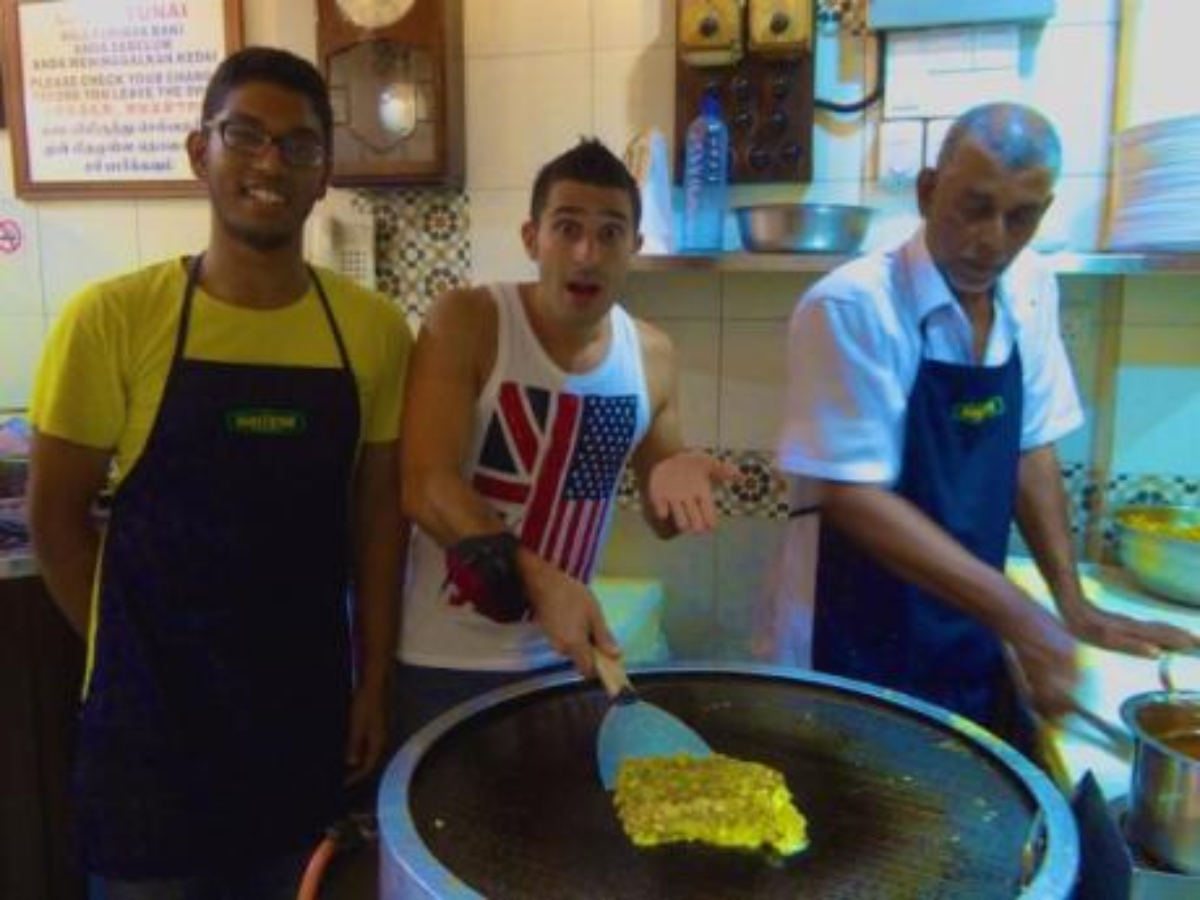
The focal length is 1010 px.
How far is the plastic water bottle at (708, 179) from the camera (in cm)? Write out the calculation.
Opposite edges: (710, 85), (702, 253)
Actual size ≈ 36.3 cm
Size in the image = √((710 - 702)² + (253 - 85)²) = 168 px
Distance from the camera = focal length · actual size / size in the image = 1010 · 36.3 / 168 = 218.2 cm
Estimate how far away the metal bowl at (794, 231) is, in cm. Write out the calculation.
Opposite edges: (737, 224), (868, 228)
Actual size ≈ 25.9 cm
Size in the image = √((868 - 737)² + (228 - 224)²) = 131 px
Distance from the camera = focal length · actual size / size in the image = 1010 · 25.9 / 131 = 199.7 cm
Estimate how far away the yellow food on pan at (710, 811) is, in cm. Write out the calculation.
Opposite edges: (613, 804), (806, 818)
Actual size ≈ 19.1 cm
Size in the image = √((806 - 613)² + (818 - 804)²) = 194 px
Distance from the camera = focal length · actual size / size in the image = 1010 · 19.1 / 194 = 99.4 cm
